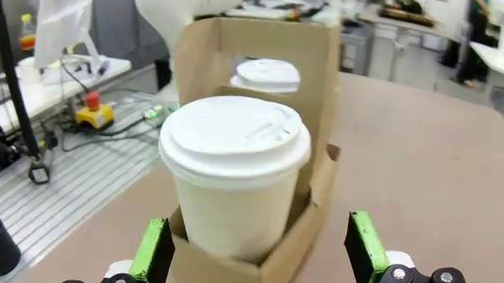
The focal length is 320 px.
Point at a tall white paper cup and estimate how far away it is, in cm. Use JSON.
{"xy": [235, 151], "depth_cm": 15.7}
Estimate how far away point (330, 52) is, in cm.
19.3
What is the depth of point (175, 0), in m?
0.60
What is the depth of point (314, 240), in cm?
32.1
